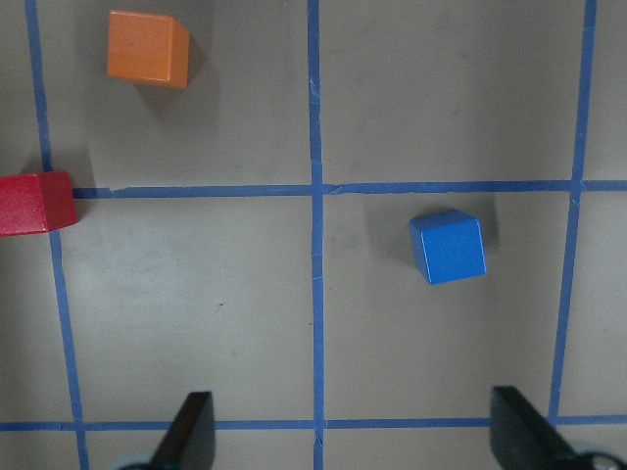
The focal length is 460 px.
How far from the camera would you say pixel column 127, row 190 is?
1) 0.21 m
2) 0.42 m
2
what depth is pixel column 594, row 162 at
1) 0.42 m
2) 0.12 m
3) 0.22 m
1
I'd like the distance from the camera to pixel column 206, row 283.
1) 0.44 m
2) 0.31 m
1
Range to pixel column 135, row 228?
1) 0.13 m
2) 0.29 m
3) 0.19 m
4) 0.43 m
4
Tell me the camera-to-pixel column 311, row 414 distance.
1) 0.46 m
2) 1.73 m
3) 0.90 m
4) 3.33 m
1
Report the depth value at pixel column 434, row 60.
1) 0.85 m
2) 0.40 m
2
